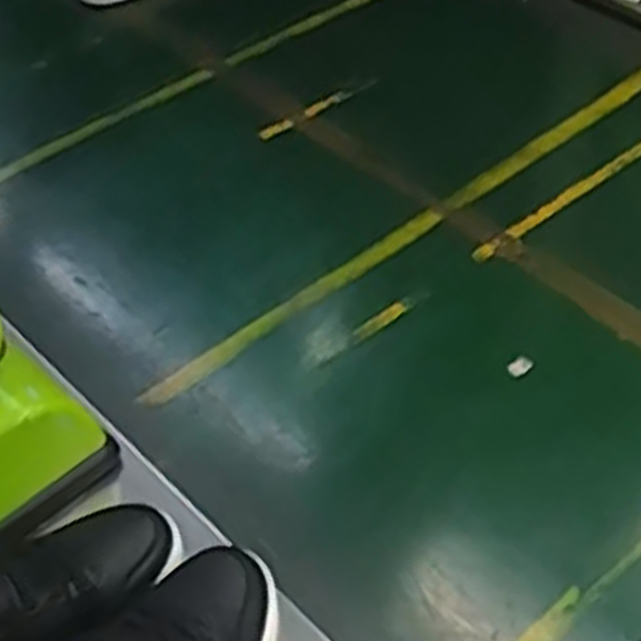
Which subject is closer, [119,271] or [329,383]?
[329,383]

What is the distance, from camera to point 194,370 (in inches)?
32.55

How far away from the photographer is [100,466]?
721 mm

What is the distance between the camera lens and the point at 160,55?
1.185 metres

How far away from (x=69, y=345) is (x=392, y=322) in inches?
10.51

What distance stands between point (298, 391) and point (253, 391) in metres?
0.036

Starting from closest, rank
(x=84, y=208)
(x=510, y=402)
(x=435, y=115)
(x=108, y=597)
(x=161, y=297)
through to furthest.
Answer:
(x=108, y=597) < (x=510, y=402) < (x=161, y=297) < (x=84, y=208) < (x=435, y=115)

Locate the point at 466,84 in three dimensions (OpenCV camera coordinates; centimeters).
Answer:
(16.4, -26.5, 112.1)

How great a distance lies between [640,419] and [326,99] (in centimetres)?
49.9

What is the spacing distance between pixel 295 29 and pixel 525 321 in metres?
0.519

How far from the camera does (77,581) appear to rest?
60.7 cm

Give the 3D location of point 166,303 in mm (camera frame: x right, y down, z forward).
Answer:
(-132, -14, 885)

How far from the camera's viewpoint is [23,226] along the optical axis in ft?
3.164

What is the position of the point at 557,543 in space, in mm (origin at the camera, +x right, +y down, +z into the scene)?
(181, 170, 750)

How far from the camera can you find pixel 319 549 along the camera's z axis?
2.477ft

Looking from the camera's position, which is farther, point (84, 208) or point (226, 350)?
point (84, 208)

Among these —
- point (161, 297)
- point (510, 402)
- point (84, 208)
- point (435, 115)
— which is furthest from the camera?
point (435, 115)

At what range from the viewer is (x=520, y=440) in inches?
30.84

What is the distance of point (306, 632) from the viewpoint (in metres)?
0.638

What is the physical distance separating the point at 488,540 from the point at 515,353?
0.156 metres

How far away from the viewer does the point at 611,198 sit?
1.233 meters

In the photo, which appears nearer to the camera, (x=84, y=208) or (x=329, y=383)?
(x=329, y=383)

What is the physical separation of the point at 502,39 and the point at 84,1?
495mm
